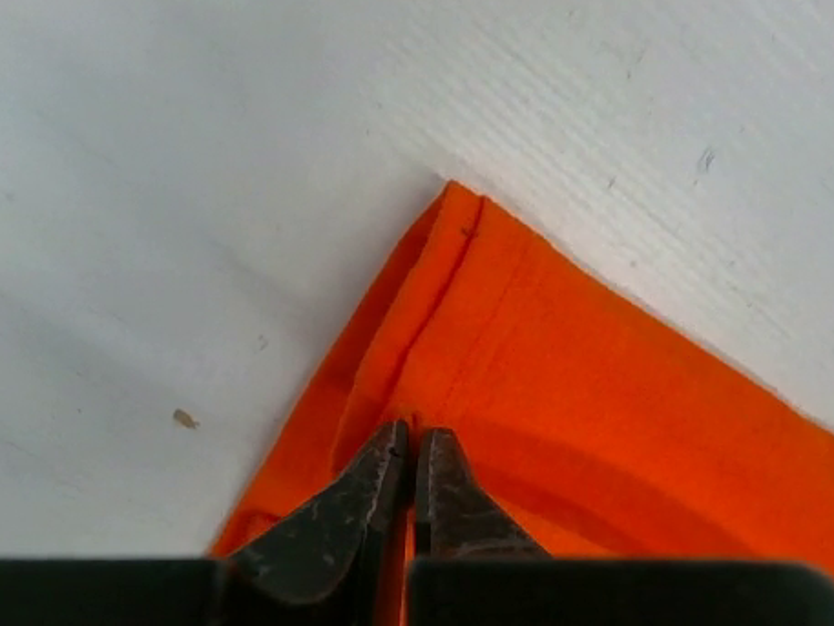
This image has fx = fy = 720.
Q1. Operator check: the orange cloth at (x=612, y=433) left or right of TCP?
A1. right

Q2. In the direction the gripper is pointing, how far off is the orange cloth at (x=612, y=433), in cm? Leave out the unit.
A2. 2.9

